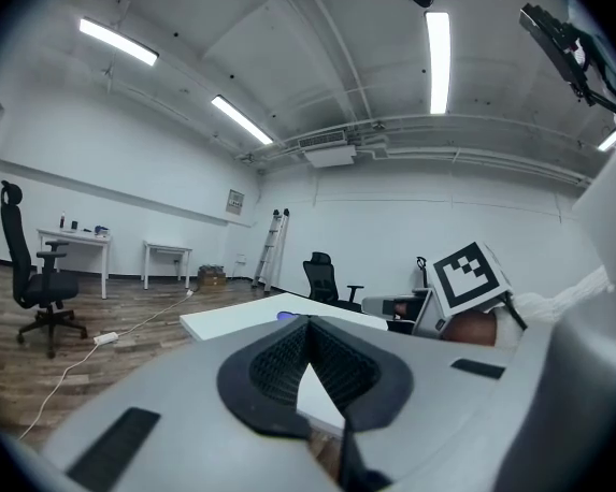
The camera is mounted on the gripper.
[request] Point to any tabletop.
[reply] [242, 319]
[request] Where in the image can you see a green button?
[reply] green button not found
